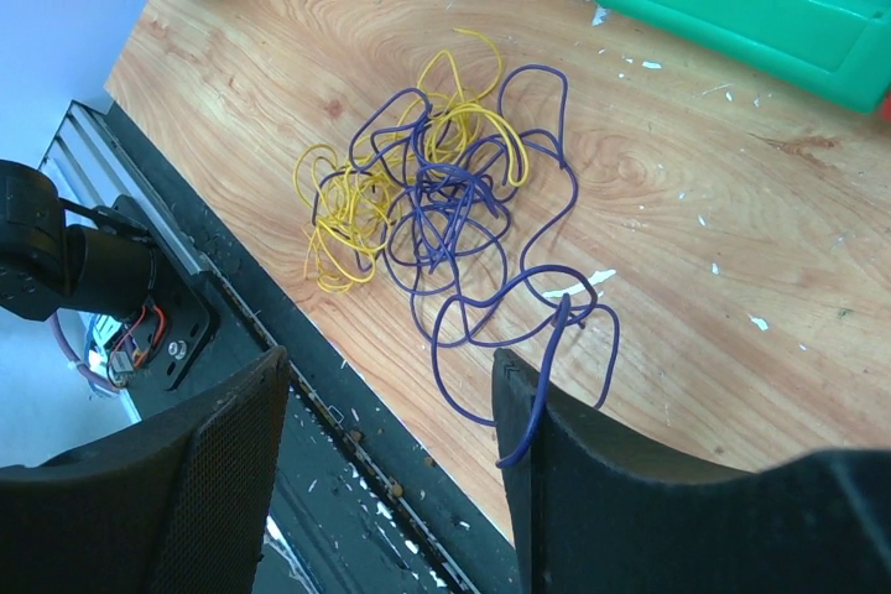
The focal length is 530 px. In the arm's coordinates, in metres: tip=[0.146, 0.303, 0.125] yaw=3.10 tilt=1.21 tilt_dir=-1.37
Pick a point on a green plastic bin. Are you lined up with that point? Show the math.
Green plastic bin: at (839, 46)
Where the gripper would land if it went straight down: (536, 394)
Error right in the image ≈ 0.125 m
Error up in the image ≈ 0.101 m
Image right, in the arm's axes = (cos(yaw), sin(yaw)) = (cos(3.10), sin(3.10)) = (-0.999, 0.042)
Image up, in the arm's axes = (-sin(yaw), cos(yaw)) = (-0.042, -0.999)
Move = error right × image right + error up × image up = 0.125 × (-0.999, 0.042) + 0.101 × (-0.042, -0.999) = (-0.129, -0.096) m
Goal = tip + move = (0.146, 0.303) + (-0.129, -0.096) = (0.017, 0.207) m
Distance to move = √((-0.129)² + (-0.096)²) = 0.161 m
Lined up (within 0.02 m)? 0.161 ≥ 0.02, so no
